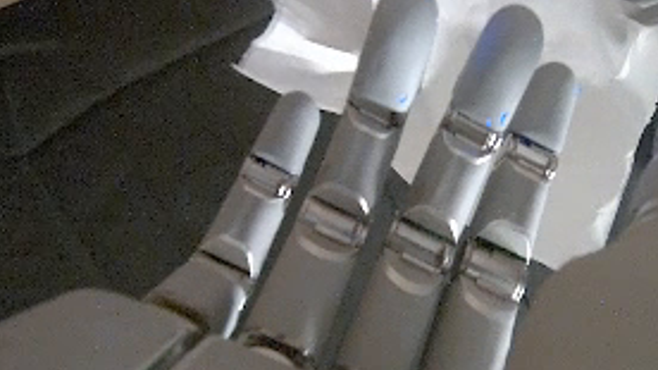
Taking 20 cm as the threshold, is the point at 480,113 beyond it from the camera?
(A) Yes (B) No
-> B
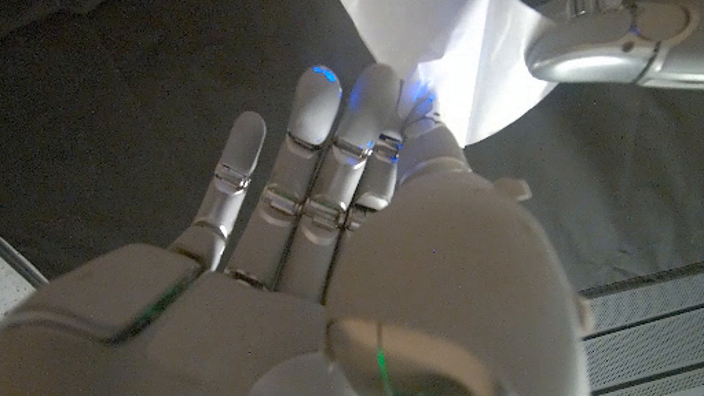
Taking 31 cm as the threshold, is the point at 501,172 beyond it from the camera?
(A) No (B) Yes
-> B
